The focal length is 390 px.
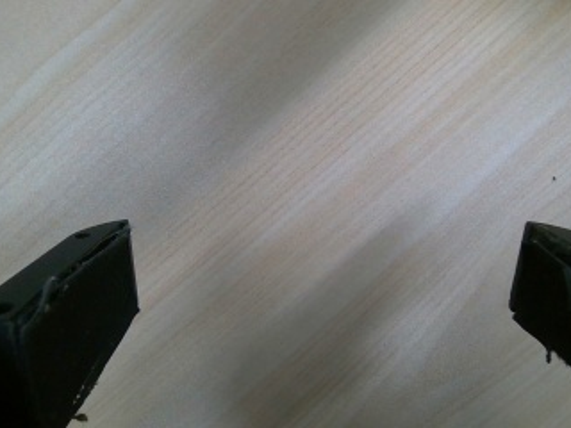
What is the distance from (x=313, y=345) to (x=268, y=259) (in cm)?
3.1

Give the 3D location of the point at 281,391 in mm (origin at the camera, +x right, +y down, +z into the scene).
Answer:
(-1, 57, 124)

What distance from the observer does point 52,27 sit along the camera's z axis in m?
0.126

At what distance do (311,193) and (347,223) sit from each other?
1.5 centimetres

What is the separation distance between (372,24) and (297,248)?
79 mm

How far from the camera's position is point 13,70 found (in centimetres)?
12.6

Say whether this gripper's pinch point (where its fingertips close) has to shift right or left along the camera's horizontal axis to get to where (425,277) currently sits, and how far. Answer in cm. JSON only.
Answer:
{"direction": "right", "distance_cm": 3.6}

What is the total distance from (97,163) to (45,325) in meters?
0.077

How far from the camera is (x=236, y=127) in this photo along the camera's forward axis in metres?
0.127

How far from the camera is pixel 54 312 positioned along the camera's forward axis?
0.063m

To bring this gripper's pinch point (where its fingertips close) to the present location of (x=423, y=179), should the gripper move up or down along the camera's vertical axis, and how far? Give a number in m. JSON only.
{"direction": "up", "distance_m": 0.019}

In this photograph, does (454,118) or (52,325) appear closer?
(52,325)

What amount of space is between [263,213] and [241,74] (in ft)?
0.152

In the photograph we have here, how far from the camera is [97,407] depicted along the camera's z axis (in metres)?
0.124

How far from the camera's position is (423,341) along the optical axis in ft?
0.412

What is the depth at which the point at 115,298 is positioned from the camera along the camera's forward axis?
82mm

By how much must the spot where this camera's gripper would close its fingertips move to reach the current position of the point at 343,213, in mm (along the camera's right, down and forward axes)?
(9, -8, 13)

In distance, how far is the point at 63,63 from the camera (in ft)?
0.414

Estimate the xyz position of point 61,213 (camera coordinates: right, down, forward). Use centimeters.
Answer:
(-7.2, 0.0, 12.5)

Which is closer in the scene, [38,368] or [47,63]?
[38,368]

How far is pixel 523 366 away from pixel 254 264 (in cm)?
9.5

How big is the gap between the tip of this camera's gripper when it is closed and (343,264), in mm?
18

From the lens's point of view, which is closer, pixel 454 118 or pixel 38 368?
pixel 38 368

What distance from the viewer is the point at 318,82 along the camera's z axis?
0.127m

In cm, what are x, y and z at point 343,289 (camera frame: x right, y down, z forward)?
(1.9, 2.5, 12.6)
